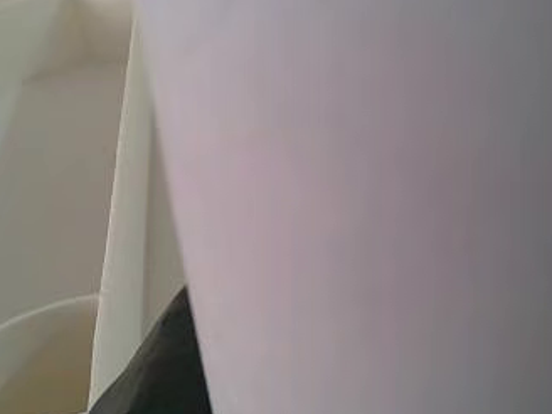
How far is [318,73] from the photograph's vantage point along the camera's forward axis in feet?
0.15

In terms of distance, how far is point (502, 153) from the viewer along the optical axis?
0.04 m

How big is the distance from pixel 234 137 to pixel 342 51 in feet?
0.04

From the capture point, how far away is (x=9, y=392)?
0.609 ft

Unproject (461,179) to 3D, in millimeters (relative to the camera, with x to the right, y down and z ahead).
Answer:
(13, -2, 45)

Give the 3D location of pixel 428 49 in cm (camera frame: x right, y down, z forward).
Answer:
(1.0, -1.0, 4.2)

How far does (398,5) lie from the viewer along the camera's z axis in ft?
0.14

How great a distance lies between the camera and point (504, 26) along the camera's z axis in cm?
4.1

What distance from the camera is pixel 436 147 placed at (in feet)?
0.15

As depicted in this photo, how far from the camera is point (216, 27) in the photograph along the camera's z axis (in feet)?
0.16

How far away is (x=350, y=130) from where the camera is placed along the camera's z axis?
46 millimetres

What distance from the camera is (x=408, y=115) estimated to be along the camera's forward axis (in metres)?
0.04

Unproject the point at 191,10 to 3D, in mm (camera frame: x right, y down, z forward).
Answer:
(-6, -14, 49)
